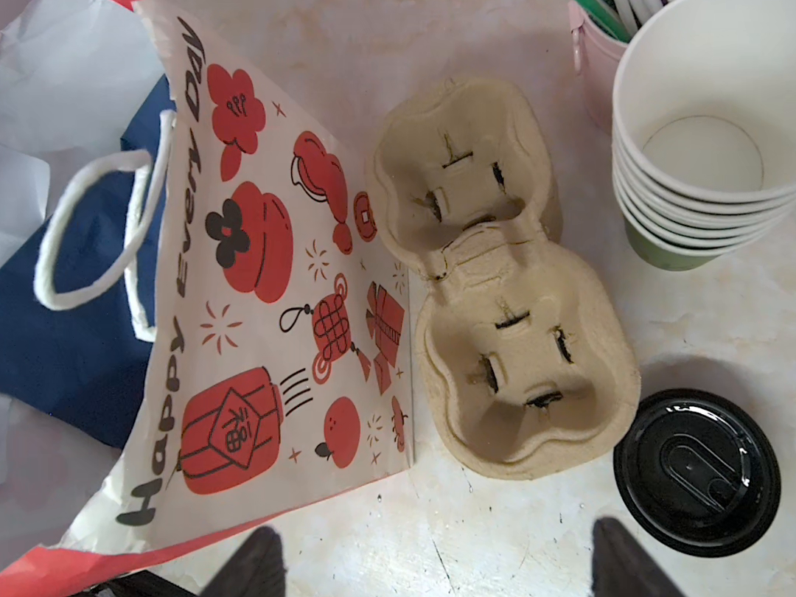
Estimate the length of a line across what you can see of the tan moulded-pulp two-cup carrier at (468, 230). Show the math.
Actual size ≈ 21.8 cm
Opposite edges: (413, 97), (567, 467)
Apparent size = √((567 - 413)² + (467 - 97)²) = 401 px
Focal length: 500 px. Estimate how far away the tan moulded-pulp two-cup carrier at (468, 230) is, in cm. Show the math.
Depth = focal length · actual size / apparent size = 500 · 21.8 / 401 = 27.2 cm
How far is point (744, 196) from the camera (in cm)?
18.3
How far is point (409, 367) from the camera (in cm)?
40.6
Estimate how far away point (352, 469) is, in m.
0.284
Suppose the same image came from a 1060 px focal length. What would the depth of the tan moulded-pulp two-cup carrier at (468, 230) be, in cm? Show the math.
Depth = focal length · actual size / apparent size = 1060 · 21.8 / 401 = 57.6 cm
